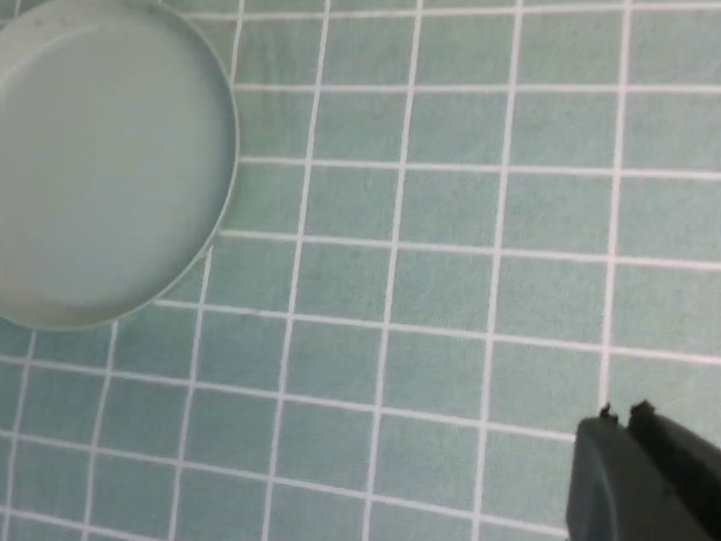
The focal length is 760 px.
Depth of the spot at x=476, y=212 from the viewer? Answer in inches. A rough figure will do. Answer: Around 15 inches.
distance from camera to the spot at x=446, y=525? Answer in inches. A rough figure will do. Answer: Around 14 inches.
Looking at this photo, what's the depth of the spot at x=380, y=268? Answer in inches. A rough figure will do. Answer: Around 15 inches.
Which one is farther, camera-wise: the spot at x=192, y=228 or the spot at x=491, y=519? Answer: The spot at x=192, y=228.
What's the z-distance of the spot at x=381, y=116 from the camera? Answer in inches. A rough figure will do. Answer: Around 16 inches.
does the spot at x=617, y=255 exceed 30 inches in distance from the camera
True or false? Answer: False.
